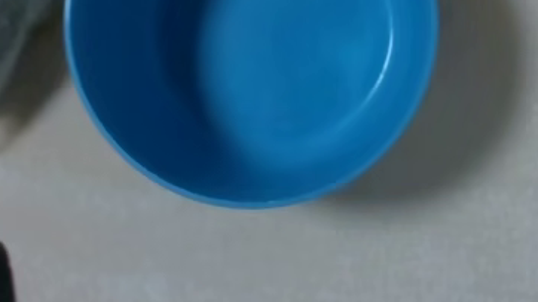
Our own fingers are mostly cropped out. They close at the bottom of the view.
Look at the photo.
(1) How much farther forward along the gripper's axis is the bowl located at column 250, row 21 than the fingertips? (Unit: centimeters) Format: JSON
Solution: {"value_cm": 21.2}
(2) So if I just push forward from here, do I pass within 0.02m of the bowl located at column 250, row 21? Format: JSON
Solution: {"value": false}
